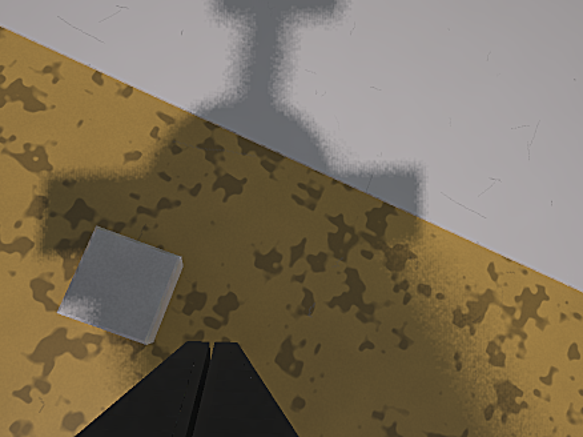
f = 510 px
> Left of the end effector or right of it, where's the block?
left
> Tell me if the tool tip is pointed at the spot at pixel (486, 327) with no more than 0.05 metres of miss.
no
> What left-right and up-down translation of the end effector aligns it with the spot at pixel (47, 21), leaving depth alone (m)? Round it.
left: 0.07 metres, then up: 0.05 metres
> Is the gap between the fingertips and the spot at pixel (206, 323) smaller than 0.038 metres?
no
